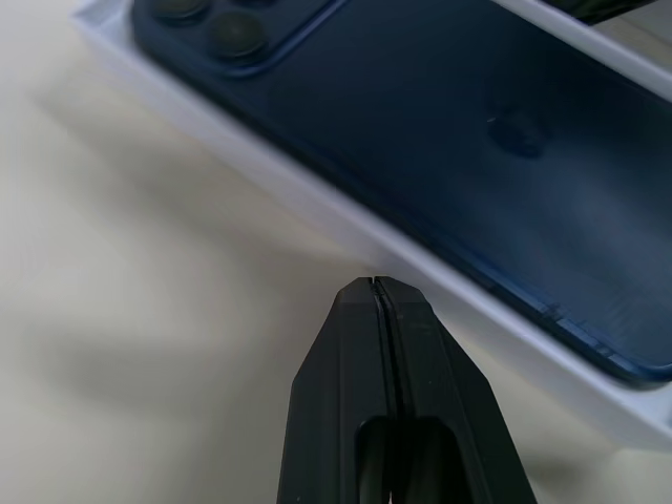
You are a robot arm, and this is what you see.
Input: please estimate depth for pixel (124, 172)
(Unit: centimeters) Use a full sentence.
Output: The distance from the camera to pixel (124, 172) is 10.8 centimeters.
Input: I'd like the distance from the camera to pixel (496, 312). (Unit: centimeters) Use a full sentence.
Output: Pixel (496, 312) sits 8.4 centimeters from the camera.
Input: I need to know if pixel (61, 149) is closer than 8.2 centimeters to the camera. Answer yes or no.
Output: No.
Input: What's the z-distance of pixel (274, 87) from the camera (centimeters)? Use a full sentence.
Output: Along the camera's viewing axis, pixel (274, 87) is 9.3 centimeters out.
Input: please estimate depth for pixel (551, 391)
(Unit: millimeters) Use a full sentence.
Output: Pixel (551, 391) appears at a camera distance of 94 millimeters.
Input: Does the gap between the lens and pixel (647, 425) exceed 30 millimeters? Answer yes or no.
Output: Yes.
